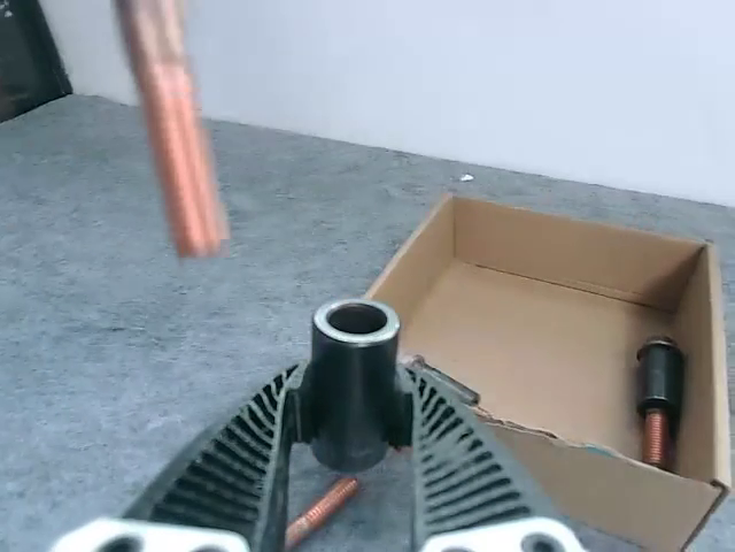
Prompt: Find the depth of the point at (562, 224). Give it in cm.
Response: Relative to the camera, the point at (562, 224) sits at a depth of 30.2 cm.

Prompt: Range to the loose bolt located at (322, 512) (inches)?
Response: The estimated depth of the loose bolt located at (322, 512) from the camera is 8.2 in.

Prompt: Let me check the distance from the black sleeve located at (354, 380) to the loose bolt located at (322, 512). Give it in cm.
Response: The loose bolt located at (322, 512) lies at a distance from the black sleeve located at (354, 380) of about 12.9 cm.

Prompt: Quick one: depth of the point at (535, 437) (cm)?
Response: The point at (535, 437) lies at roughly 18.7 cm from the camera.

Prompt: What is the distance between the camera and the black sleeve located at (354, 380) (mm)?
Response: In this image, the depth of the black sleeve located at (354, 380) is roughly 105 mm.

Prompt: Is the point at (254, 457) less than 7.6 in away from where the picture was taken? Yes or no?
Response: yes

